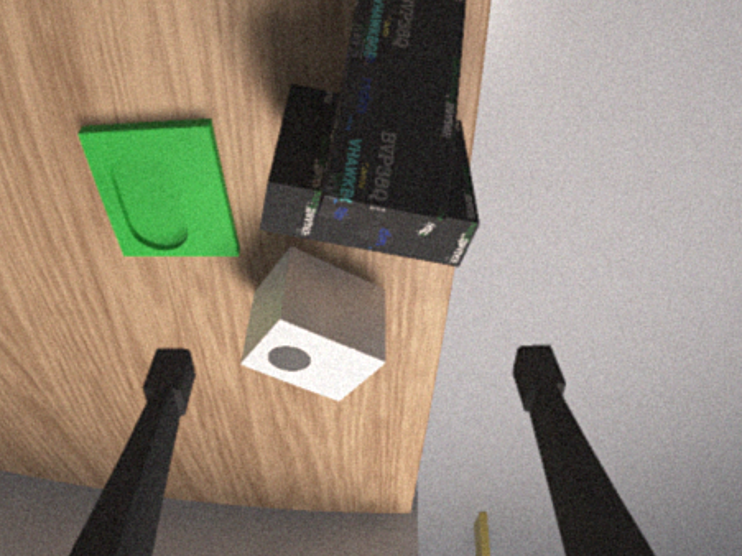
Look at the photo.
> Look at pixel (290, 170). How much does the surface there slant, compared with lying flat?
Roughly 90 degrees.
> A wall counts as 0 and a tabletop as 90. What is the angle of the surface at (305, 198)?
Roughly 88 degrees.
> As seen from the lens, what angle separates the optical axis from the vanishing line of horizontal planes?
Roughly 43 degrees.
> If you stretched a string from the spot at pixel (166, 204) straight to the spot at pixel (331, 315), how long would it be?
Roughly 133 mm.
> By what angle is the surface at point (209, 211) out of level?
Roughly 0 degrees.
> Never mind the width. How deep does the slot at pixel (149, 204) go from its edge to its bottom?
Roughly 6 mm.
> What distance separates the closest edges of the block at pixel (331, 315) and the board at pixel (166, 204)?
Roughly 29 mm.
